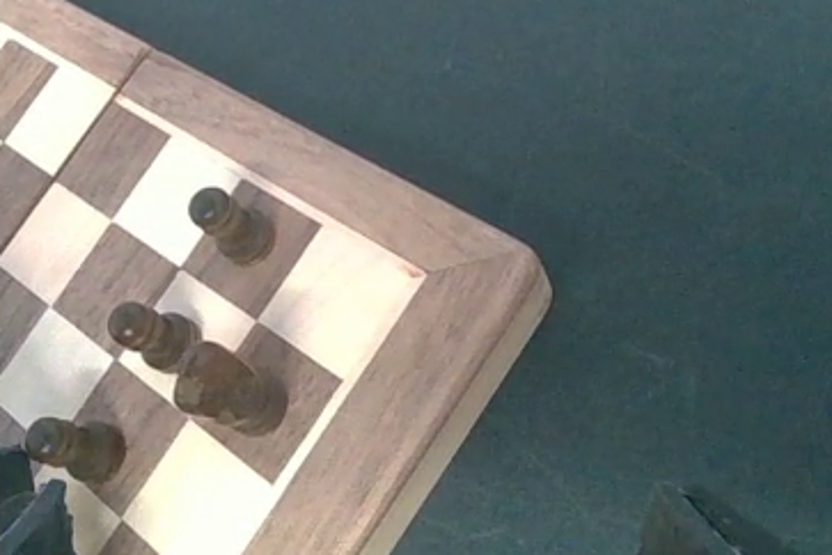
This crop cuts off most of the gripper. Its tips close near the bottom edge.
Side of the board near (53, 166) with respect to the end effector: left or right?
left
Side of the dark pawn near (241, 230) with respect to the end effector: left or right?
left
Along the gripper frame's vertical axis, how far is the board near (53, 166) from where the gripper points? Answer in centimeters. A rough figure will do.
3 cm down
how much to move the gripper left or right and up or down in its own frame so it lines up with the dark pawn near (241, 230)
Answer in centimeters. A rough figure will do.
3 cm left; 3 cm down
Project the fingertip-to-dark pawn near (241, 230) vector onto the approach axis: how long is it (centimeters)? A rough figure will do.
14 cm
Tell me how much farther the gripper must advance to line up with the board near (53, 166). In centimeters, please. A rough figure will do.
19 cm
